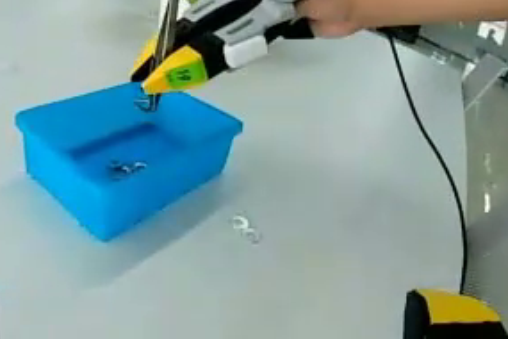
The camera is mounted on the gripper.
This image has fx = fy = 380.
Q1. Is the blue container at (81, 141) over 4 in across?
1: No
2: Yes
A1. 2

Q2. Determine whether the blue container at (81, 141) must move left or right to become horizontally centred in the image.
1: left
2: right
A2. 2

